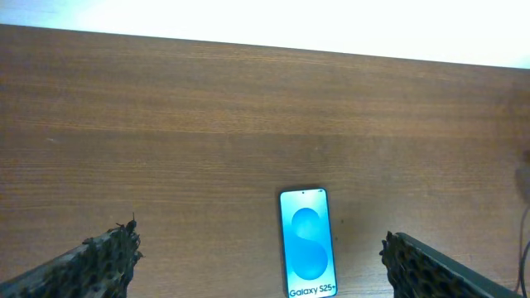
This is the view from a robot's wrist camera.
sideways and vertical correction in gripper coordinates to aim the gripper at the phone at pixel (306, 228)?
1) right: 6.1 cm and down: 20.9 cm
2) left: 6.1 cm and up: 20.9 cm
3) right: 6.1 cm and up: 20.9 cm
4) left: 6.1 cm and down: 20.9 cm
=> 1
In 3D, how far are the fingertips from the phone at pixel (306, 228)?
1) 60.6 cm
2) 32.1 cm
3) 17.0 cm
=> 2
